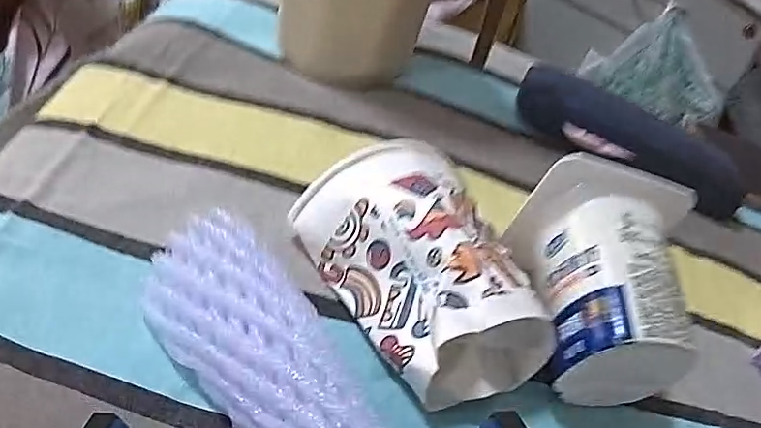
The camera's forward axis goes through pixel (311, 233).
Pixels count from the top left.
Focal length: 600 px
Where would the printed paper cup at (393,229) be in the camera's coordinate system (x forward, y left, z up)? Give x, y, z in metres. (0.175, -0.024, 0.010)
